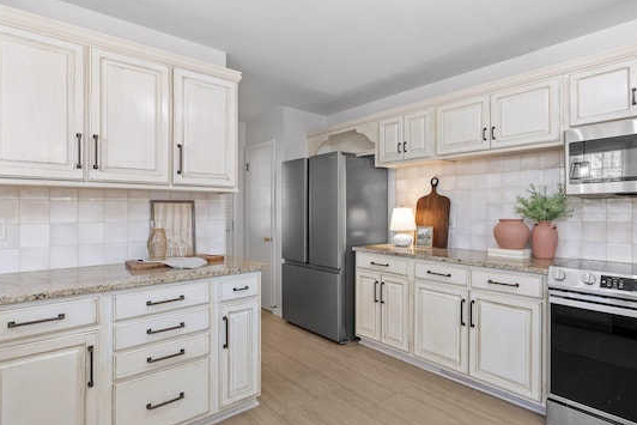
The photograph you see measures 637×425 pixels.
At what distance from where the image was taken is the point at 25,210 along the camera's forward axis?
6.69 feet

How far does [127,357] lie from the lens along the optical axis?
6.00 feet

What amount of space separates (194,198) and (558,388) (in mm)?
2632

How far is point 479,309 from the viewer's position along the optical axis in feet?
8.15

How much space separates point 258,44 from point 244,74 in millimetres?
616

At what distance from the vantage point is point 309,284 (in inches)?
146

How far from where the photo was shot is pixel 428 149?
10.1 feet

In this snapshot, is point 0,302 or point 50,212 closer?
point 0,302

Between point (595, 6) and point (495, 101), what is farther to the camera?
point (495, 101)

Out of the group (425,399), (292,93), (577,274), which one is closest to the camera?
(577,274)

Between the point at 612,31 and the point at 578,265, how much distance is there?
5.29 ft

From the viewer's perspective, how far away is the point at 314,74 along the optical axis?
10.7ft

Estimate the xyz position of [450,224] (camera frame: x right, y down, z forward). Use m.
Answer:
(1.23, 0.11, 3.33)

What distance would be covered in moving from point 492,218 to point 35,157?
3186 millimetres

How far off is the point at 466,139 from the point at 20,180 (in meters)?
2.90

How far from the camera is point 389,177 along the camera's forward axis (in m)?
3.81

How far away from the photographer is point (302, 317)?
3.80 m

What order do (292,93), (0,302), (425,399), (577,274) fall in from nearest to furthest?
(0,302) → (577,274) → (425,399) → (292,93)

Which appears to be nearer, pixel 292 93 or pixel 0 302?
pixel 0 302

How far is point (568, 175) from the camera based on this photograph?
226 cm

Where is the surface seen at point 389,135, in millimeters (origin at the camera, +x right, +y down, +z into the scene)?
(677, -729, 3386)

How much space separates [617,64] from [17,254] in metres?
3.65

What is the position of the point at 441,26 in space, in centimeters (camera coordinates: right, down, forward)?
(83, -126, 241)
